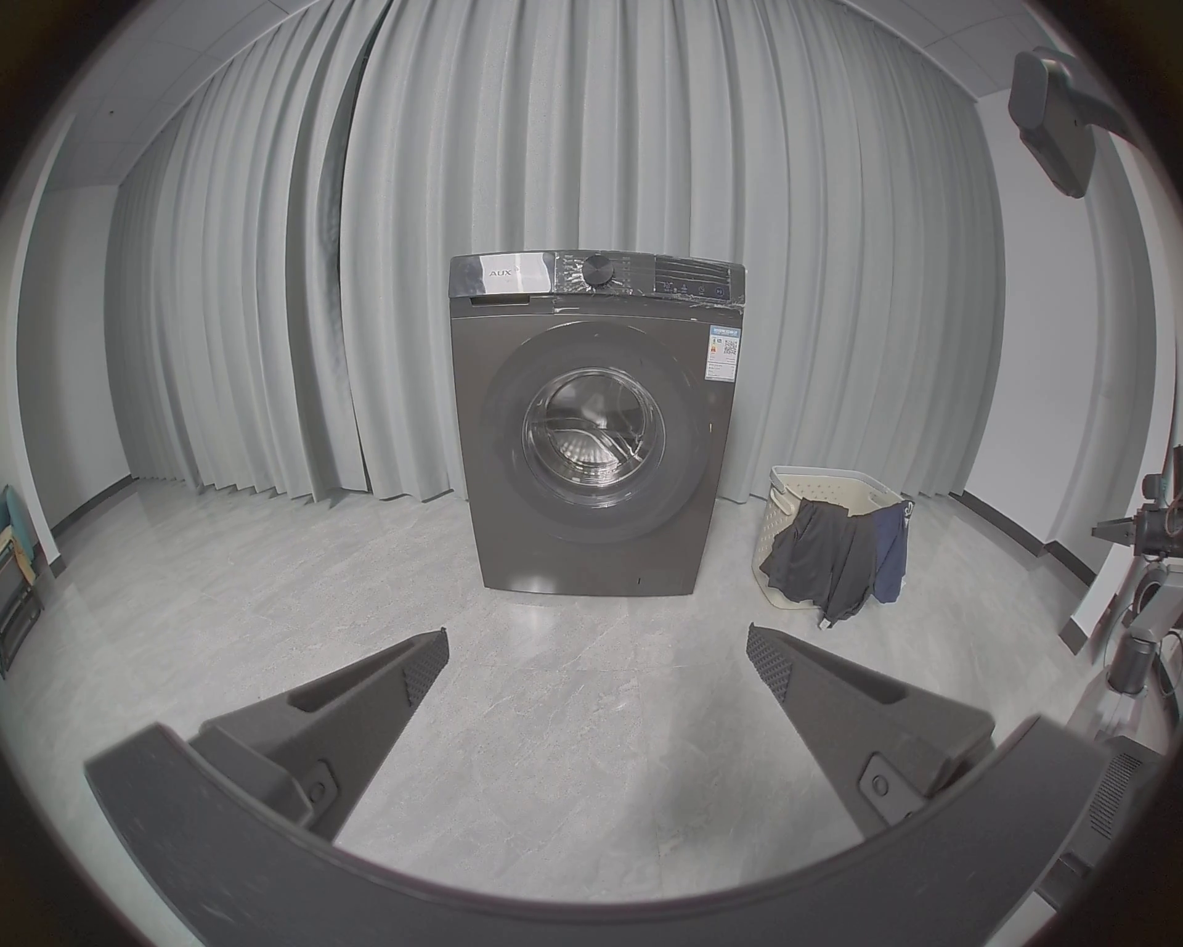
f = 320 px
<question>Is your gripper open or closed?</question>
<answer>My gripper is open, with its two fingers spread wide apart.</answer>
<question>Judging by the image, how wide do you think the washing machine at pixel (x=596, y=427) is (inches)? Tell me briefly.</question>
<answer>It's about 22.8 inches across.</answer>
<question>Please tell me the depth of the washing machine at pixel (x=596, y=427) as seen from the camera. In inches, please. Tell me briefly.</question>
<answer>26.5 inches, roughly.</answer>
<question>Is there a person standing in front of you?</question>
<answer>No, there is no person in view.</answer>
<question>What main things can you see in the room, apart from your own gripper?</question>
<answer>Washing machine, laundry basket with dark clothes, grey curtains, part of a robot arm.</answer>
